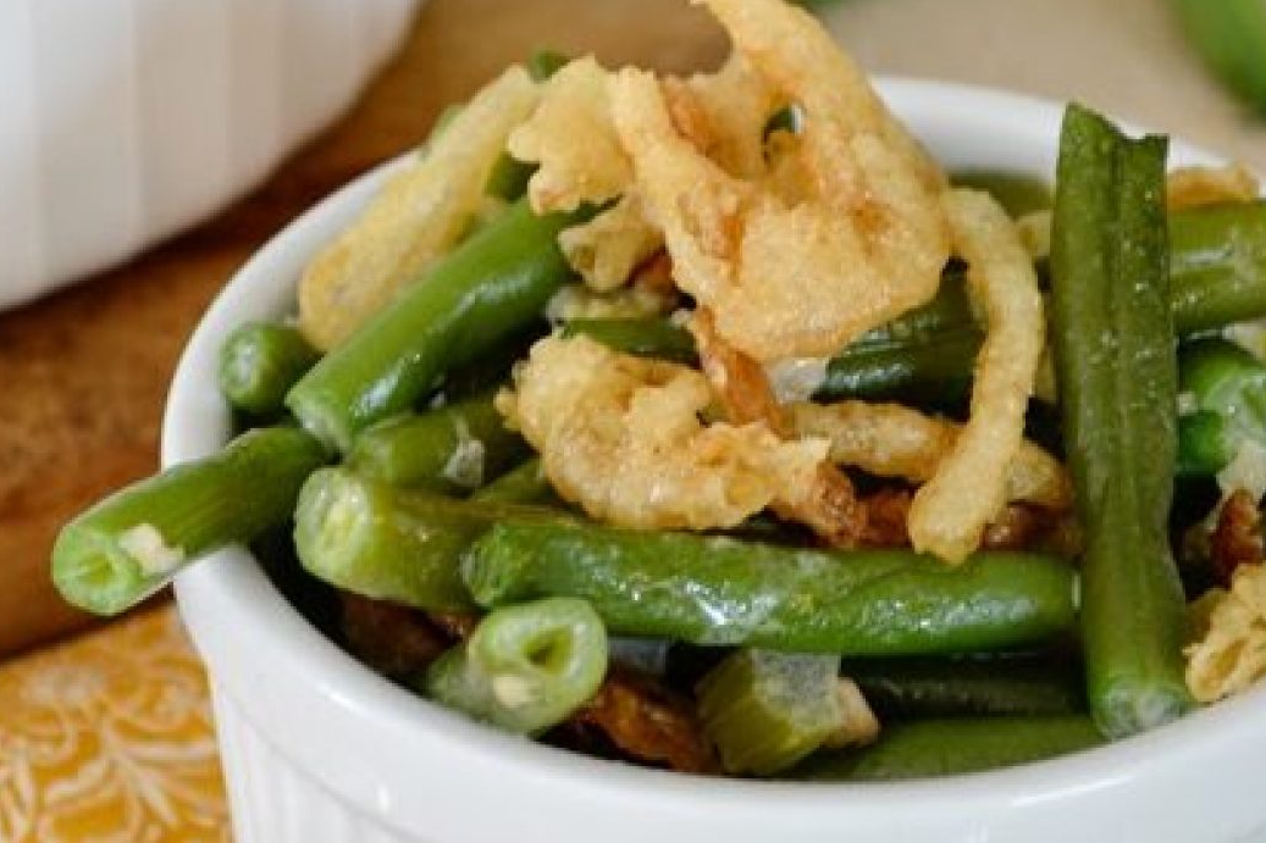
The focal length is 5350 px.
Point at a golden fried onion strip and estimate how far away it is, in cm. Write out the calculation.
Location: (991, 382)
Edge pixels: (960, 559), (1001, 208)
Span in pixels = √((1001 - 960)² + (559 - 208)²) = 353 px
Physical span ≈ 2.5 cm
Distance from the camera = focal length × physical span / span in pixels = 5350 × 2.5 / 353 = 37.9 cm
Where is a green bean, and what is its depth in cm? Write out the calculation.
Location: (1117, 415)
Edge pixels: (1103, 120), (1137, 730)
Span in pixels = √((1137 - 1103)² + (730 - 120)²) = 611 px
Physical span ≈ 4.3 cm
Distance from the camera = focal length × physical span / span in pixels = 5350 × 4.3 / 611 = 37.7 cm
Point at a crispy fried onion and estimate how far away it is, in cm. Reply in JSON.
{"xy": [794, 188], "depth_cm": 39.4}
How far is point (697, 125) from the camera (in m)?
0.394
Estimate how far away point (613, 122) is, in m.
0.393
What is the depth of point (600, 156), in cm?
39.3
